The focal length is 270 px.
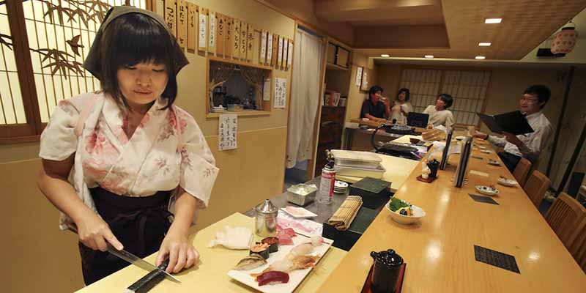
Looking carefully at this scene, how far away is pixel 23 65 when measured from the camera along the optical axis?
1.37 metres

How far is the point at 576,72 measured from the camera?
17.8ft

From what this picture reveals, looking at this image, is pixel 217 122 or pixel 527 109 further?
pixel 527 109

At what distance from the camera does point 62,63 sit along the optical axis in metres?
1.52

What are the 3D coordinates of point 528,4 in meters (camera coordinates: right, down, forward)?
(2.01, -1.21, 2.31)

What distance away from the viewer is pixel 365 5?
325 centimetres

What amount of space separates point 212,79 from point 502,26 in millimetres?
3156

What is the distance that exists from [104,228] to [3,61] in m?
1.16

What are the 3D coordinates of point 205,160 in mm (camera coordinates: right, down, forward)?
(-358, 55, 1108)

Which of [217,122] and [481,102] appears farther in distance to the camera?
[481,102]

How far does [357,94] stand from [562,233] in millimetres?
4570

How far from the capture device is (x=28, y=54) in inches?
54.6

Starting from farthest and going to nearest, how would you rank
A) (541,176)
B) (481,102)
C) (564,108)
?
(481,102) > (564,108) > (541,176)

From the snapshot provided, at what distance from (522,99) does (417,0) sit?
5.66 ft

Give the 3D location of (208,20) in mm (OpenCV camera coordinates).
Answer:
(-695, -1038, 2229)

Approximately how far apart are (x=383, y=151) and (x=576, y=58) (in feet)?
15.0

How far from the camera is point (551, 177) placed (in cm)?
562

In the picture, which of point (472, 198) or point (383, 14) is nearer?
point (472, 198)

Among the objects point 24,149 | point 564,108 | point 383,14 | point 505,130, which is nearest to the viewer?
point 24,149

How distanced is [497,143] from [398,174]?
244cm

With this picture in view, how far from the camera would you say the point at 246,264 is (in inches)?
32.1

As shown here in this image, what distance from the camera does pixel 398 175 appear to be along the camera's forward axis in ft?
6.56

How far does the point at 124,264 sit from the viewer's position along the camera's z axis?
3.39 ft
